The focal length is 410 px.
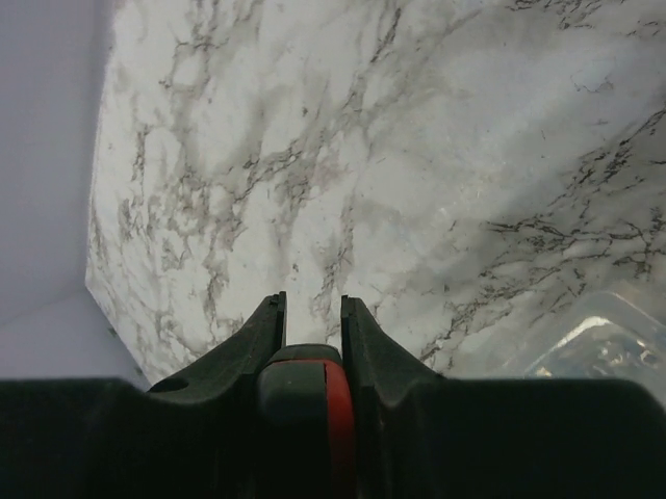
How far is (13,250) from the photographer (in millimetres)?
607

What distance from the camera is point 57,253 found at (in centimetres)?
70.2

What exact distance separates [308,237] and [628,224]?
206 millimetres

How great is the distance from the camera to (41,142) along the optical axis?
1.527ft

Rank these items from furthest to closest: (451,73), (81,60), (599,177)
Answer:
(81,60), (451,73), (599,177)

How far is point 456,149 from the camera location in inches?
8.36

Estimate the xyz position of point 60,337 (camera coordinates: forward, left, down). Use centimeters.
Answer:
(83.9, 57.3, 17.7)

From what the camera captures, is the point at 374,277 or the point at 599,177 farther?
the point at 374,277

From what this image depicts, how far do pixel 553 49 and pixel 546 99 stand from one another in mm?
20

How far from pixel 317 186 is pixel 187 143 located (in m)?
0.160

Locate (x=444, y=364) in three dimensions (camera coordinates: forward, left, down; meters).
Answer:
(0.280, -0.075, 0.077)

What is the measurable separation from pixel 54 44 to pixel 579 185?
0.449m

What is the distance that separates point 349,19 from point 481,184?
4.53 inches

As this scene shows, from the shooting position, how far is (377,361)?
0.291 feet

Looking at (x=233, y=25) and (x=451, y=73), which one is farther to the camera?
(x=233, y=25)

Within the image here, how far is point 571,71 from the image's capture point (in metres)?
0.166

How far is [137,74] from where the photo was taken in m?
0.381

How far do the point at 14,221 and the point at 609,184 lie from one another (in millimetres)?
678

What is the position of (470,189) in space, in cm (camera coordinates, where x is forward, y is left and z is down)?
(21.7, -7.2, -3.3)

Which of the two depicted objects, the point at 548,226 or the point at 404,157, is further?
the point at 404,157

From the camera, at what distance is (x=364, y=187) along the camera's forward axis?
0.859 ft

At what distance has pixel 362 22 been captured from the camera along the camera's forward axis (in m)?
0.217

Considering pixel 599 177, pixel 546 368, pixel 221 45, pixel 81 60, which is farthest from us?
pixel 81 60
